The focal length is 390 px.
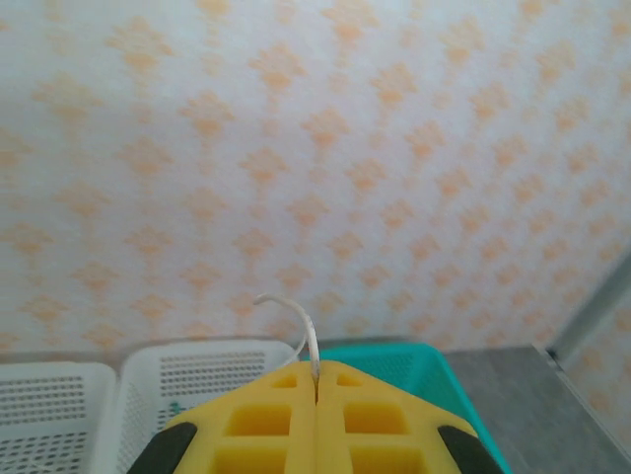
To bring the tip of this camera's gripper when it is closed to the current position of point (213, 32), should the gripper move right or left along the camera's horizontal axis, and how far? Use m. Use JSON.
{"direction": "left", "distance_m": 0.101}

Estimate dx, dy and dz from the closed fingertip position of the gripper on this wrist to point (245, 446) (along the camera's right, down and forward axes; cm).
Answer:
(-1.1, -0.3, -3.4)

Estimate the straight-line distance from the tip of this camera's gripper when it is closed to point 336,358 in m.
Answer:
0.591

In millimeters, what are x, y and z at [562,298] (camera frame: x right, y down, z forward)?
(550, 133, 840)

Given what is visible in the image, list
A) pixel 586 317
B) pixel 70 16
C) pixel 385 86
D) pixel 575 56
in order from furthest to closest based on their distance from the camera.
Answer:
pixel 586 317 > pixel 575 56 > pixel 385 86 > pixel 70 16

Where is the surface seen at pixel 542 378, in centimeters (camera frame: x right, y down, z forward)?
(51.1, 30.9, 84.5)

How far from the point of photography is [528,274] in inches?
29.84

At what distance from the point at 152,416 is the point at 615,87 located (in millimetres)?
841

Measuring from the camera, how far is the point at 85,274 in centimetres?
53.1

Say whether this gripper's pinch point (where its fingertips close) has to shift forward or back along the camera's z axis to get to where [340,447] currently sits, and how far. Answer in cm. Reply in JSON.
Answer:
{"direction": "back", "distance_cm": 3.5}

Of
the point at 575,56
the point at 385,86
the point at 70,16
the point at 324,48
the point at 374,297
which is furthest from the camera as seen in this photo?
the point at 374,297

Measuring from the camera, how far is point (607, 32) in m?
0.490

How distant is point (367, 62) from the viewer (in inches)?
17.58

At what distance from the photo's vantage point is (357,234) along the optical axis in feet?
1.967

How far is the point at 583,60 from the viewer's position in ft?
1.661

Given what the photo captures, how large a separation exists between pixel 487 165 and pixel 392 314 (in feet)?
1.046

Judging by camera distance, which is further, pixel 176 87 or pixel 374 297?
pixel 374 297

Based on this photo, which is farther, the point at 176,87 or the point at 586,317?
the point at 586,317

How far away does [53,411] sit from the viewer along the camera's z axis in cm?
56.1

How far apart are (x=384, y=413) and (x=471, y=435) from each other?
0.054ft

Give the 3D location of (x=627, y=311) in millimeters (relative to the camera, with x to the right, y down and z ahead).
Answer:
(665, 154, 806)

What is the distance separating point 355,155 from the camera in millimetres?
516

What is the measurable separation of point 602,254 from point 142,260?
85.6 centimetres

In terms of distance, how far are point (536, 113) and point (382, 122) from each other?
231mm

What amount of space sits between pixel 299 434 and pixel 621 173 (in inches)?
31.48

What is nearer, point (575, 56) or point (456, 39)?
point (456, 39)

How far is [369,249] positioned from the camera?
0.622 metres
